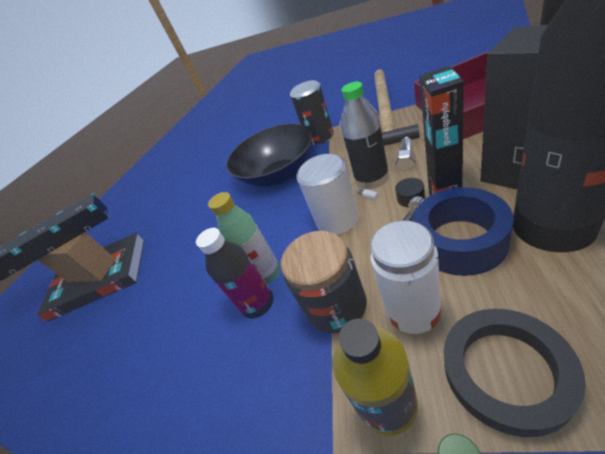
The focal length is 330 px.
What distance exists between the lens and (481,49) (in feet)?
2.67

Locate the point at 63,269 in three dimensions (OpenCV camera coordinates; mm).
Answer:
(-436, 77, 599)

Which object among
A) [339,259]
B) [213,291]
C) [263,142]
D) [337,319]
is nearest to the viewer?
[339,259]

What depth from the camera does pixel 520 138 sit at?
0.42 metres

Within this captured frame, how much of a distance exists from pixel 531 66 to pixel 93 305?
75.2 centimetres

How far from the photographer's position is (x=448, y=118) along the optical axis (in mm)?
384

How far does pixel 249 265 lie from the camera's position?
42.2 cm

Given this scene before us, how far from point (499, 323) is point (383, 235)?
151mm

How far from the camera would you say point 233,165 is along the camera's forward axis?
70.8 cm

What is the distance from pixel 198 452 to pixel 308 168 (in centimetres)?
37.8

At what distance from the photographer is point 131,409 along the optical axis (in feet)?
1.40

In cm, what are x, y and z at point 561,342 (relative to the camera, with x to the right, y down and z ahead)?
(24.0, 10.7, 30.4)

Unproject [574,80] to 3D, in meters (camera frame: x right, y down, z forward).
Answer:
(0.220, -0.118, 0.266)

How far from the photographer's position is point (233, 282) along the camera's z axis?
0.41m

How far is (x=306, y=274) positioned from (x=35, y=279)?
2.346ft

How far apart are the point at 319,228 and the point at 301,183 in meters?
0.09

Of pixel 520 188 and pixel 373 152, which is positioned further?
pixel 373 152

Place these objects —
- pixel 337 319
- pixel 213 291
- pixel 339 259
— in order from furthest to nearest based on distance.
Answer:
pixel 213 291, pixel 337 319, pixel 339 259

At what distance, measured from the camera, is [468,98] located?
0.67 metres

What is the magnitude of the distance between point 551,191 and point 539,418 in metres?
0.22

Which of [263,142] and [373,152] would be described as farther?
[263,142]

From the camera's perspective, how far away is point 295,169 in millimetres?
638
